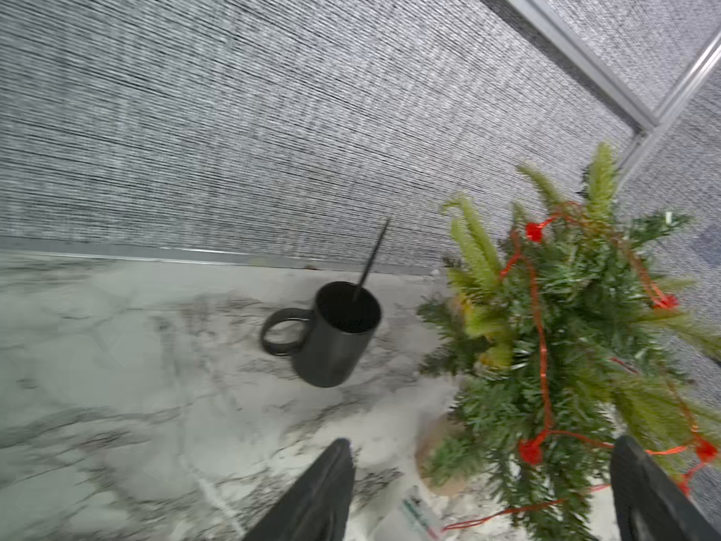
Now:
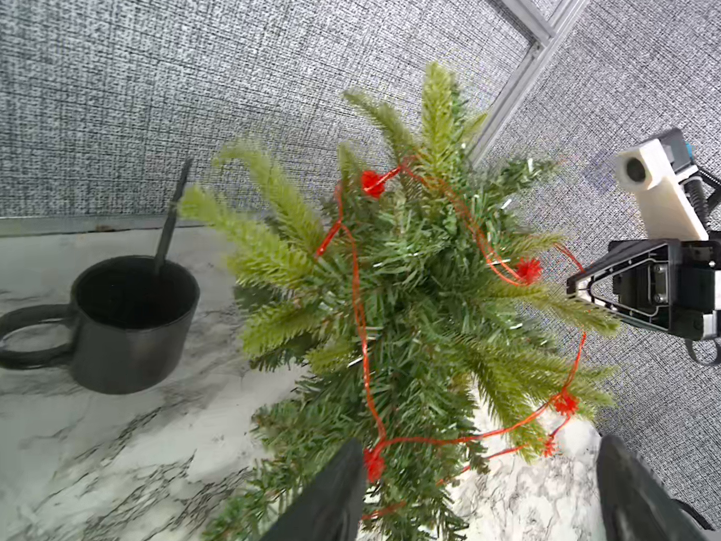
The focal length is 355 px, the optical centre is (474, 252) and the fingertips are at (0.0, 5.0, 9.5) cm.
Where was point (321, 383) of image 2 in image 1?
[497, 377]
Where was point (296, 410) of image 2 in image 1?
[484, 389]
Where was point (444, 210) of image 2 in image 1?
[598, 248]
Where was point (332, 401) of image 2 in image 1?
[505, 391]
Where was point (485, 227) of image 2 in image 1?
[631, 265]
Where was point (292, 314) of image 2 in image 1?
[486, 314]
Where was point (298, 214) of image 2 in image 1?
[488, 246]
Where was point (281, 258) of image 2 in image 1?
[483, 273]
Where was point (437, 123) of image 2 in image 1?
[600, 183]
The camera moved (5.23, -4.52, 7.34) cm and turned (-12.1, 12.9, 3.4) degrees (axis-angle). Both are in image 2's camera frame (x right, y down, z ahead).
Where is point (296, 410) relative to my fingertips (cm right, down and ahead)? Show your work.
Match in image 1: (484, 389)
Lens distortion: small
Without the rotation = (484, 389) rotated by (12.1, -12.9, -3.4) degrees = (410, 311)
Parallax in x = 410 - 296 = 114 px
Pixels from centre = 410 - 474 = -64 px
Depth = (focal length × move right - pixels from centre × move ahead) / parallax = (355 × 5.23 - (-64) × 7.34) / 114 = (1856.65 - (-469.76)) / 114 = 2326.41 / 114 = 20.4 cm
Right of the camera ≈ -10.3 cm
Down from the camera ≈ 8.5 cm
Offset = (right, down, depth) - fingertips = (-10.3, 8.5, 20.4) - (0.0, 5.0, 9.5) = (-10.3, 3.5, 10.9) cm
Would the fingertips close on that exact spot? no
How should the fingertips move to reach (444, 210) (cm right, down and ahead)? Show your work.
Match in image 1: (598, 248)
Lens distortion: small
Without the rotation = (598, 248) rotated by (12.1, -12.9, -3.4) degrees = (513, 169)
Parallax in x = 513 - 444 = 69 px
Pixels from centre = 513 - 474 = 39 px
Depth = (focal length × move right - pixels from centre × move ahead) / parallax = (355 × 5.23 - 39 × 7.34) / 69 = (1856.65 - 286.26) / 69 = 1570.39 / 69 = 22.8 cm
Right of the camera = (x - centre x) × depth / focal length = (444 - 474) × 22.8 / 355 = -1.9 cm
Down from the camera = (y - centre y) × depth / focal length = (210 - 252) × 22.8 / 355 = -2.7 cm
Offset = (right, down, depth) - fingertips = (-1.9, -2.7, 22.8) - (0.0, 5.0, 9.5) = (-1.9, -7.7, 13.3) cm
Would the fingertips close on that exact spot? no
